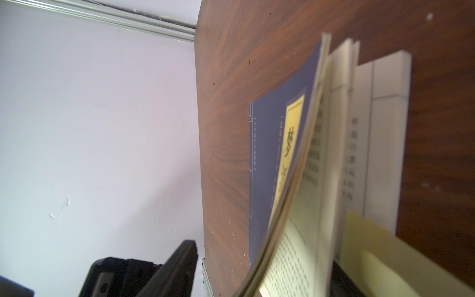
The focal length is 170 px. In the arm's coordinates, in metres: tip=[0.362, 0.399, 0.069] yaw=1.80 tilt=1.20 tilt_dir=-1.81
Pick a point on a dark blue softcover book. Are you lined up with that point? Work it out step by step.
Dark blue softcover book: at (274, 141)
Spot straight below the gripper: (310, 227)
Error right in the picture ≈ -0.038 m
Error up in the picture ≈ 0.055 m
Picture right, in the arm's axes = (cos(yaw), sin(yaw)) = (cos(1.80), sin(1.80)) = (-0.227, 0.974)
Picture up, in the arm's axes = (-sin(yaw), cos(yaw)) = (-0.974, -0.227)
Move = error right · picture right + error up · picture up = -0.038 · (-0.227, 0.974) + 0.055 · (-0.974, -0.227) = (-0.045, -0.049) m
New position = tip + move = (0.362, 0.399) + (-0.045, -0.049) = (0.317, 0.350) m
Distance to move = √((-0.045)² + (-0.049)²) = 0.067 m
Lined up (within 0.02 m)? 0.067 ≥ 0.02, so no
